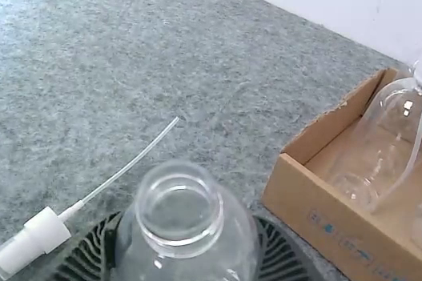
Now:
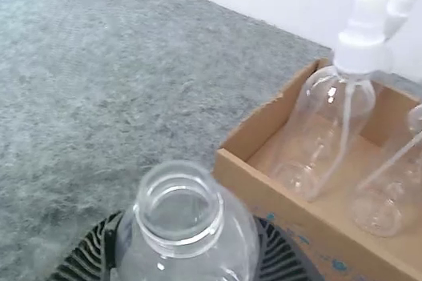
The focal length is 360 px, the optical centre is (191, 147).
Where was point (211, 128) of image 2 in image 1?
[266, 131]
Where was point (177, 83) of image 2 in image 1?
[233, 83]
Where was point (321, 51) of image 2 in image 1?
[383, 60]
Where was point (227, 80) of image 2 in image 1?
[283, 83]
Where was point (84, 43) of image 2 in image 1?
[143, 37]
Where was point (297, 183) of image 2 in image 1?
[353, 195]
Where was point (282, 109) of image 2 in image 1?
[343, 117]
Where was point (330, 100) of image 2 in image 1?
[405, 113]
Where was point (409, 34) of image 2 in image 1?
out of view
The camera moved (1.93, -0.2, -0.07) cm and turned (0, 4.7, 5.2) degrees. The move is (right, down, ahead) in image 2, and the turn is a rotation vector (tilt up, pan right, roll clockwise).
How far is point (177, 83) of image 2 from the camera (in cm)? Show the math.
In image 1: (233, 83)
Lens distortion: small
Without the rotation = (233, 83) rotated by (0, -4.7, -5.2) degrees = (197, 81)
Disparity in x = 197 - 177 = 20 px
Pixels from centre = 197 - 191 = 6 px
Depth = (focal length * move right - pixels from centre * move ahead) / disparity = (360 * 1.93 - 6 * (-0.07)) / 20 = (694.8 - (-0.42)) / 20 = 695.22 / 20 = 34.8 cm
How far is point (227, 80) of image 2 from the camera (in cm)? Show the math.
In image 1: (283, 83)
Lens distortion: small
Without the rotation = (283, 83) rotated by (0, -4.7, -5.2) degrees = (246, 77)
Disparity in x = 246 - 227 = 19 px
Pixels from centre = 246 - 191 = 55 px
Depth = (focal length * move right - pixels from centre * move ahead) / disparity = (360 * 1.93 - 55 * (-0.07)) / 19 = (694.8 - (-3.85)) / 19 = 698.65 / 19 = 36.8 cm
